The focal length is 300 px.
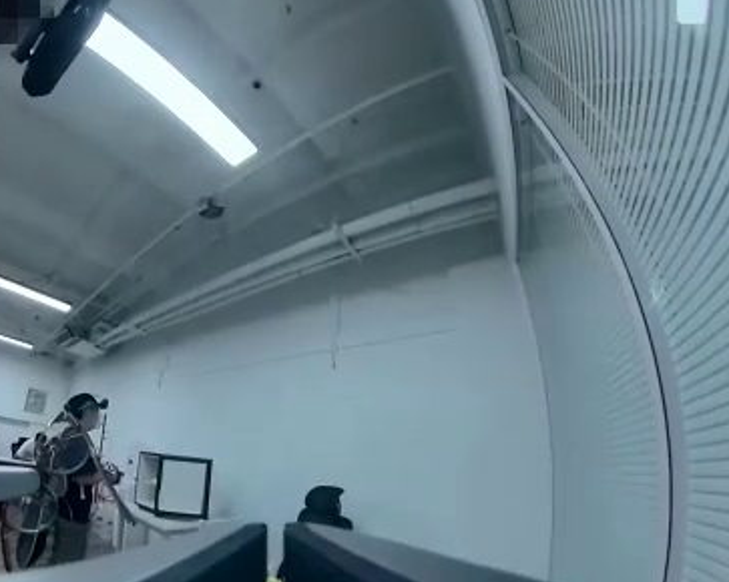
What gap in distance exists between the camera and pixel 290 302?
9.328ft

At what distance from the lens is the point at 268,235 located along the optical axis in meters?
3.156

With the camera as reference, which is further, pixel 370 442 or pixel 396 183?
pixel 396 183

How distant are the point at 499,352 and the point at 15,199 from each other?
487.9 cm

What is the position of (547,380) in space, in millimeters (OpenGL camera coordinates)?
(934, -391, -1452)

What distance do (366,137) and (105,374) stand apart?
530.9 cm

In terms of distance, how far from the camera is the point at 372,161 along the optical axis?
2.312m

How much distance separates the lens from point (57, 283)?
3.230 metres

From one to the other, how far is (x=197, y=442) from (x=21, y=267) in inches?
156.66

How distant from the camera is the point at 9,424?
266.1 centimetres

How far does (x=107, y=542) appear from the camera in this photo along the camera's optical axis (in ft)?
6.139

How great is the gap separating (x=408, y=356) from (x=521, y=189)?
1.240 m

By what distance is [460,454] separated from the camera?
1664mm

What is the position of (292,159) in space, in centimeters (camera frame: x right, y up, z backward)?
(-57.6, 116.9, -262.3)

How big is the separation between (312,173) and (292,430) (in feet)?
7.301

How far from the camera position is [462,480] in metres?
1.581

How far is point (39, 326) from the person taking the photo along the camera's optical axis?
366.0 cm

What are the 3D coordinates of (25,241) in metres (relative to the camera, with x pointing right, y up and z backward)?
(-4.242, 1.021, -2.487)

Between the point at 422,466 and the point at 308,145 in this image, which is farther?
the point at 308,145

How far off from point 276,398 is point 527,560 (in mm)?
2114

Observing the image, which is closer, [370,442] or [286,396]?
[370,442]
